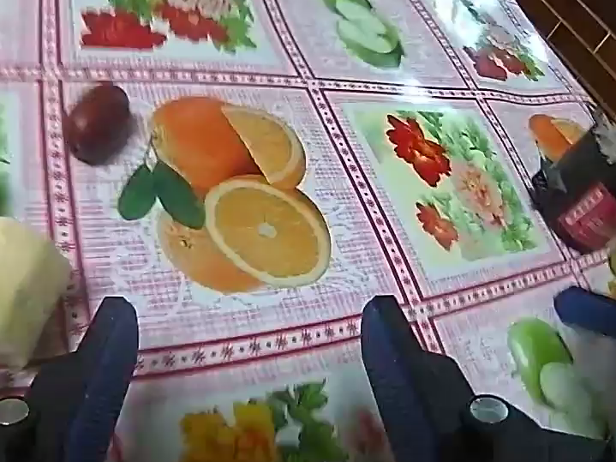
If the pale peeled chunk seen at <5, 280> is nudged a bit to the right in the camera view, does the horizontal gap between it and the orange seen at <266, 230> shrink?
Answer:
Yes.
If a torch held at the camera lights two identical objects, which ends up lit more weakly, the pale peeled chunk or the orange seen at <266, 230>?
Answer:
The orange.
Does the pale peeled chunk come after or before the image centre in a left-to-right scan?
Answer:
Before.
